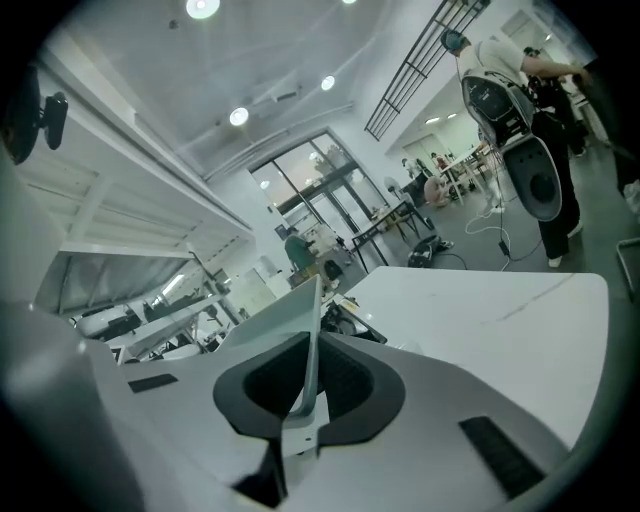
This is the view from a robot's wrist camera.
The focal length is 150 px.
Operator: How far does the camera sit from the point at [209, 148]?
1. 3.41 meters 2. 6.98 meters 3. 1.67 meters
Robot: 1
Operator: How far does the camera sit from the point at [206, 180]?
1. 1.86 meters 2. 2.63 meters 3. 3.73 meters
Robot: 3
Operator: How far does the camera sit from the point at [377, 139]?
1. 9.43 meters 2. 4.80 meters
Robot: 2
Operator: How far does the camera sit from the point at [203, 172]?
1. 1.82 meters 2. 3.65 meters 3. 7.32 meters
Robot: 2
Operator: How far does the camera sit from the point at [234, 221]?
1. 10.22 meters 2. 3.03 meters 3. 5.57 meters 4. 18.75 meters
Robot: 2
Operator: How far does the camera sit from the point at [234, 196]?
1. 6.97 meters 2. 11.55 meters 3. 4.21 meters
Robot: 3
Operator: How far does the camera sit from the point at [376, 248]?
1. 2.10 meters 2. 1.01 meters
Robot: 1
